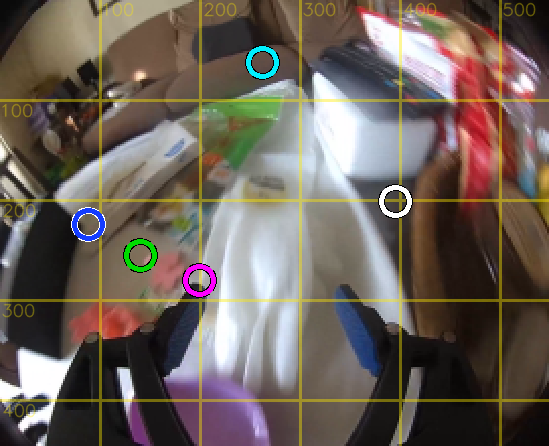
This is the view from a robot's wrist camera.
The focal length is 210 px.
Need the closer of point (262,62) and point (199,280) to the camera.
point (199,280)
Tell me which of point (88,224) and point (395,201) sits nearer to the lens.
point (395,201)
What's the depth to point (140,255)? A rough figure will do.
about 24 centimeters
